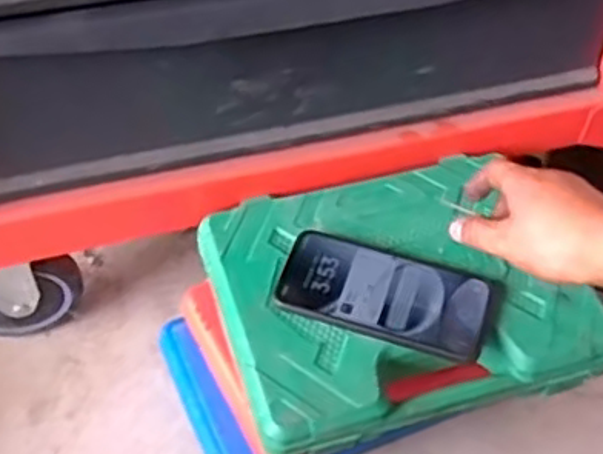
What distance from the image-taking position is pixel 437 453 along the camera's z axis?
811 mm

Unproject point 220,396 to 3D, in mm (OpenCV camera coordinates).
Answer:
(-74, 155, 782)

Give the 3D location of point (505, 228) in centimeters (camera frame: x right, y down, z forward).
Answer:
(14.3, 0.1, 60.0)

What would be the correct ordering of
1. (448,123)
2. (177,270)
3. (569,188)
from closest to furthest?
(569,188), (448,123), (177,270)

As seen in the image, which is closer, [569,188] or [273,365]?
[569,188]

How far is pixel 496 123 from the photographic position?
79.1 cm

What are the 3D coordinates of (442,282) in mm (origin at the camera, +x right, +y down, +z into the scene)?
(113, 45, 685)

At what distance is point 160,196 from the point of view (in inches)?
28.81

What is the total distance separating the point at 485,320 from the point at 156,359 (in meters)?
0.35

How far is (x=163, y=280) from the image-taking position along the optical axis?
94.4 cm

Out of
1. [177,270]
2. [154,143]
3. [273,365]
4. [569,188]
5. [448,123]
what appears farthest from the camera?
[177,270]

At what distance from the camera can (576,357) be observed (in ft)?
2.16

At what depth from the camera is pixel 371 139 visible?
0.77 meters

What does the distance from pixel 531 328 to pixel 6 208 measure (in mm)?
430

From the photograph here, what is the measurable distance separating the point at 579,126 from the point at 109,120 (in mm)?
438

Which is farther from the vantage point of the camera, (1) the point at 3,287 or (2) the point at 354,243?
(1) the point at 3,287

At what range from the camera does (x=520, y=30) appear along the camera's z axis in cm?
72.3

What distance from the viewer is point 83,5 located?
0.59 meters

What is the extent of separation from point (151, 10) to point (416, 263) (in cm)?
28.2

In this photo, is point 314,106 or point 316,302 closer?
point 316,302

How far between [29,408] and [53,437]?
0.05m

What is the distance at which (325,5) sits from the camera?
2.111 feet

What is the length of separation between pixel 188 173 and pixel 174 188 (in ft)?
0.06
